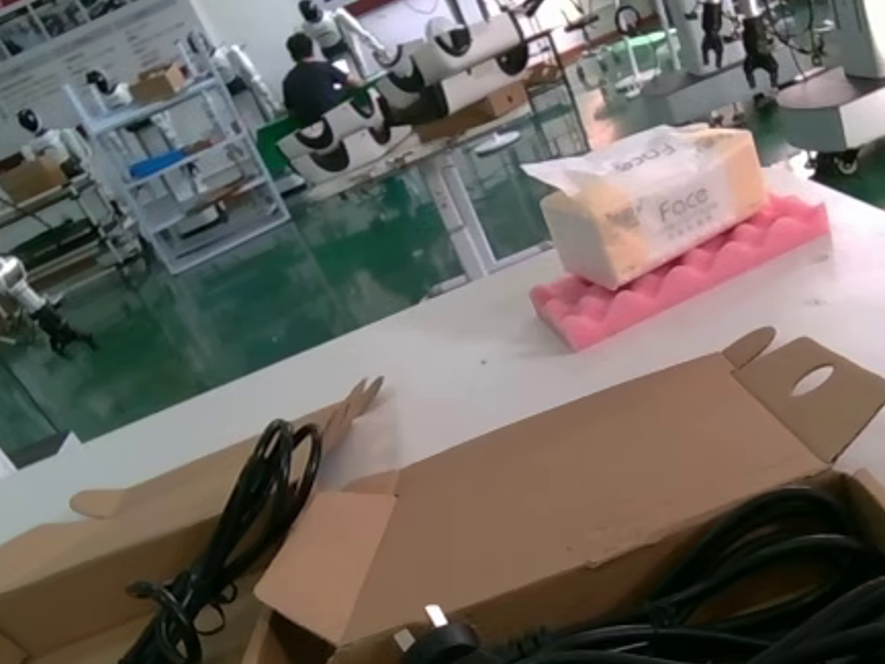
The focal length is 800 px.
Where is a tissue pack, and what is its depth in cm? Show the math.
Position in the image: (634, 203)
Opposite edges: (551, 232), (762, 171)
Size in the image = √((762 − 551)² + (232 − 171)²) = 220 px
Actual size ≈ 17.4 cm
Depth = focal length × actual size ÷ size in the image = 800 × 17.4 ÷ 220 = 63.3 cm
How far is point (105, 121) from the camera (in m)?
5.981
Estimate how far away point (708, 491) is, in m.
0.355
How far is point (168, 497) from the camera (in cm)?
66.0
